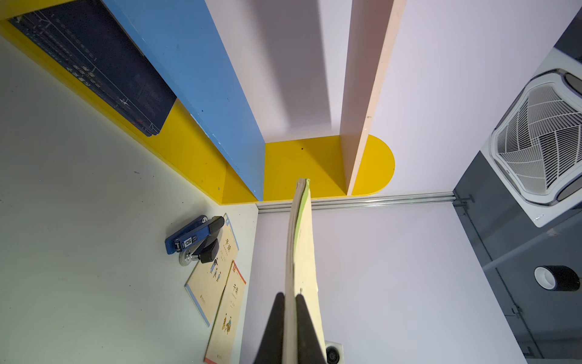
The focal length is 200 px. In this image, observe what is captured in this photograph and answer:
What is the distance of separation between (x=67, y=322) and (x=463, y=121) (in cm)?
99.9

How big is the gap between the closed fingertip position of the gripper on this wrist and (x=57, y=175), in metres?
0.340

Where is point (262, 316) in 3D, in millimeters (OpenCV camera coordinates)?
(-103, 491, 821)

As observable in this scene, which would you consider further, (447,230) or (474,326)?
(447,230)

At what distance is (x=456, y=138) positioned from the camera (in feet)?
2.314

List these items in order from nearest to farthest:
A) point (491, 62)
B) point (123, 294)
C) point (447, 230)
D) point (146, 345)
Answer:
point (123, 294)
point (146, 345)
point (491, 62)
point (447, 230)

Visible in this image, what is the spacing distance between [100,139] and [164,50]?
17.4cm

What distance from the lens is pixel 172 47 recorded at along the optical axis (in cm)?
26.6

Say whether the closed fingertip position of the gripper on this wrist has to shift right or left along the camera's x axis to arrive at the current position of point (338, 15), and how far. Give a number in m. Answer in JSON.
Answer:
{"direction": "right", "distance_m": 0.118}

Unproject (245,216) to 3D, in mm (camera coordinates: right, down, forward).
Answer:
(-187, 125, 902)

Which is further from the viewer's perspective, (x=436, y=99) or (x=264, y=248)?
(x=264, y=248)

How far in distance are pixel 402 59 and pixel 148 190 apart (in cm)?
65.8

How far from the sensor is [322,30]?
0.501 meters

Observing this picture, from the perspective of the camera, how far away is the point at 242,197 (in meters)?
0.644

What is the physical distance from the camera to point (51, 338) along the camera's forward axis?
239 mm

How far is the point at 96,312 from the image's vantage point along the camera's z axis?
289mm

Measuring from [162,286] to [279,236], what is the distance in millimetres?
611

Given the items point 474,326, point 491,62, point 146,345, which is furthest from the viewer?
point 474,326

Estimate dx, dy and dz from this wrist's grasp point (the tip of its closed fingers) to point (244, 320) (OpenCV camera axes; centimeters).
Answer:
(-17.7, 45.7, 72.5)

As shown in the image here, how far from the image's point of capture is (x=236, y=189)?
2.158 feet

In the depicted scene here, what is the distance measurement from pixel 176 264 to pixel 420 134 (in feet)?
2.678

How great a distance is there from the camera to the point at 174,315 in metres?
0.437

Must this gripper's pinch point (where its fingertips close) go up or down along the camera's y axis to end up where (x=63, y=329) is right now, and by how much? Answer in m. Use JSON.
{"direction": "down", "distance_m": 0.116}

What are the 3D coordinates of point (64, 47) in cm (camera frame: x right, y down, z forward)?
(-26.9, -15.6, 24.4)

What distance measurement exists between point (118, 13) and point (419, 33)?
0.580m

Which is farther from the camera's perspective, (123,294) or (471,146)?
(471,146)

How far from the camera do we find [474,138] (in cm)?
70.4
